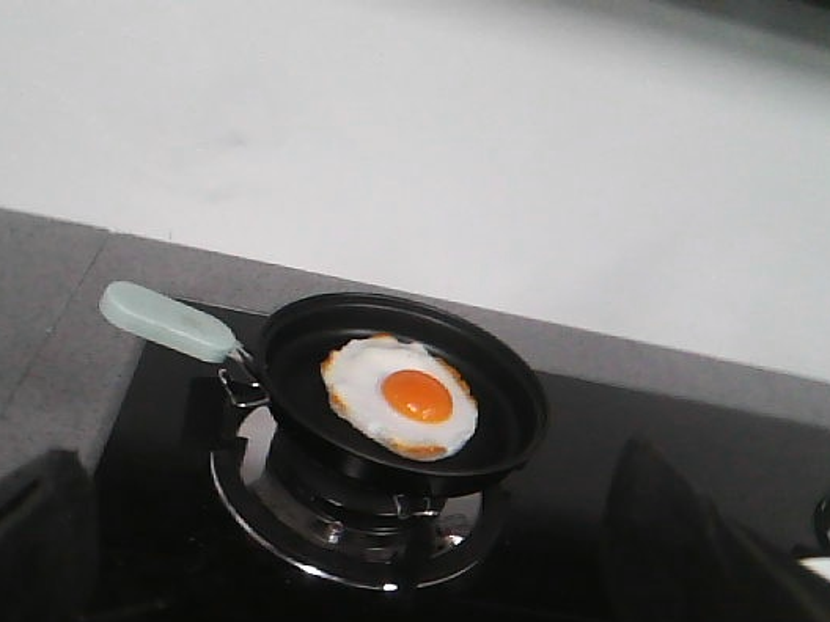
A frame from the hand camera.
Is the frying pan at <315, 325> nearer the camera than the light green handle at <143, 313>, or is it the reverse? -> the light green handle
How far from the camera would you say the egg at <398, 393> is (inches)? -> about 16.5 inches
What distance separates the burner at <346, 533> from the camera (inches)? -> about 16.0 inches
